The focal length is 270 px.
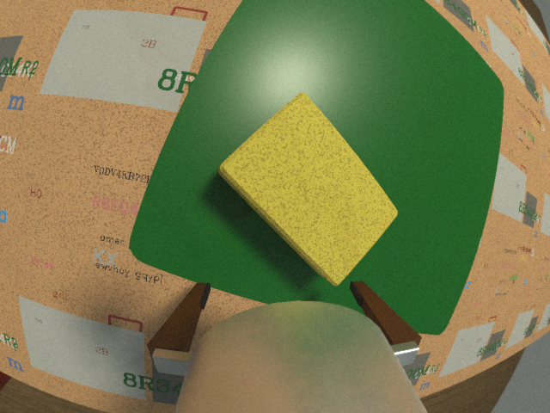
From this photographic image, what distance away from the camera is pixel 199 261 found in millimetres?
170

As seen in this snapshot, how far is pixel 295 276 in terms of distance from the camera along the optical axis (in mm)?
188

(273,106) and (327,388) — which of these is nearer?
(327,388)

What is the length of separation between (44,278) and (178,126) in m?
0.154

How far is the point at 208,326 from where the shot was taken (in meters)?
0.176

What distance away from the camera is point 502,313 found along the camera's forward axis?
29.1 cm

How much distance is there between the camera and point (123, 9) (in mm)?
139

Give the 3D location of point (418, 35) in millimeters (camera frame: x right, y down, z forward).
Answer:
(146, -174, 204)

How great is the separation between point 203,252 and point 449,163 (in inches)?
9.33

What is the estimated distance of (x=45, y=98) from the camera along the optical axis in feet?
0.429

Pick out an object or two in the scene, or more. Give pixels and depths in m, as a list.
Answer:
- sponge (310, 188): 0.147 m

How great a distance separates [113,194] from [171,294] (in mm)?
79

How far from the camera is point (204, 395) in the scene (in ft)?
0.163

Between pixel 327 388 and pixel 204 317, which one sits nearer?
pixel 327 388

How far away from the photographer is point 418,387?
249 millimetres

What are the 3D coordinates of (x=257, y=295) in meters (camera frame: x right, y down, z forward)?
(-0.013, 0.063, 0.182)

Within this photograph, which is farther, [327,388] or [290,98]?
[290,98]

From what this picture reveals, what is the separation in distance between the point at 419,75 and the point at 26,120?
1.104ft
